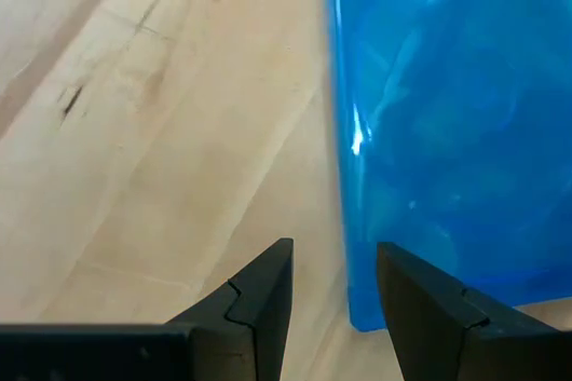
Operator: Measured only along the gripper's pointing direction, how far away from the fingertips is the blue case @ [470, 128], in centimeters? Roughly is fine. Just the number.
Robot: 6
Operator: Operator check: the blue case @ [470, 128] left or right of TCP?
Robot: right
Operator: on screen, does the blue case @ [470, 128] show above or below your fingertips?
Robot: above
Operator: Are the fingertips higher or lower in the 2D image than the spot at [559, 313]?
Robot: higher
